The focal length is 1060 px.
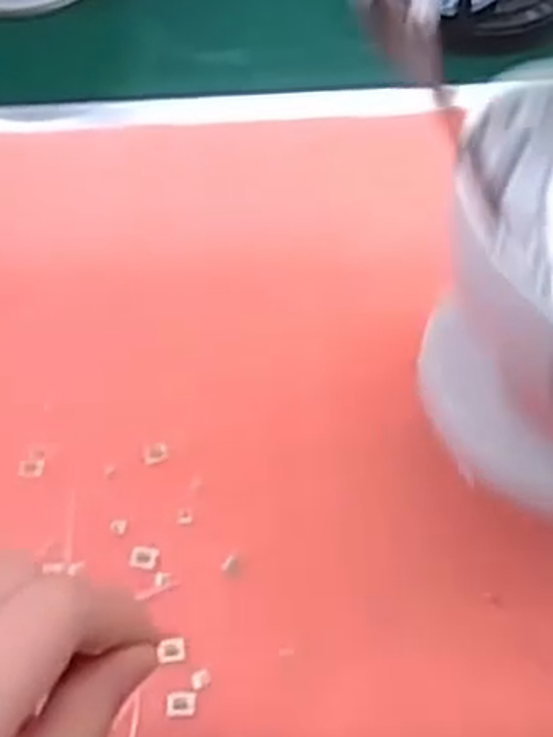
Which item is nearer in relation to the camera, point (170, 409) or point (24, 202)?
point (170, 409)

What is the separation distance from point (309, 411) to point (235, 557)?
0.182 ft

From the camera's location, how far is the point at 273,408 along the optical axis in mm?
368

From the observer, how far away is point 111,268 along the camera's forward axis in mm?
415

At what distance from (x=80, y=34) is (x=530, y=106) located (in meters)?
0.343

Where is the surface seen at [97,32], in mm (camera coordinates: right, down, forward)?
(-97, -182, 563)

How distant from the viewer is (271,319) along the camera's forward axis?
1.292 feet

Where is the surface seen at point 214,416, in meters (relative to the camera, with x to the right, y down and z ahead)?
(-0.021, 0.016, 0.371)

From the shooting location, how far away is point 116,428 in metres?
0.372

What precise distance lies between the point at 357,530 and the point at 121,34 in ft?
1.127

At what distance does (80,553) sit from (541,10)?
319mm

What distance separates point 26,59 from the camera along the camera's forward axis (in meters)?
0.558

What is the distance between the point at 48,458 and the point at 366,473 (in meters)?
0.107

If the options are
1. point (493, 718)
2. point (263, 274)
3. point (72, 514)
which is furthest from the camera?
point (263, 274)

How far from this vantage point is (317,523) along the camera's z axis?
1.121ft

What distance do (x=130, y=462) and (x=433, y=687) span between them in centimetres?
12.2

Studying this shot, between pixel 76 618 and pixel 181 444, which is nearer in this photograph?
pixel 76 618

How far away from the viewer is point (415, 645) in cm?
31.9

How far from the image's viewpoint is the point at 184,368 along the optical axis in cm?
38.6

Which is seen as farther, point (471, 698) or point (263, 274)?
point (263, 274)

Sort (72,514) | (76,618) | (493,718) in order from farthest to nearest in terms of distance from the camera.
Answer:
(72,514) > (493,718) > (76,618)

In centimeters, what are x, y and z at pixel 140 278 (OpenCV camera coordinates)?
(-5.3, -3.5, 41.3)

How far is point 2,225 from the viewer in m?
0.419
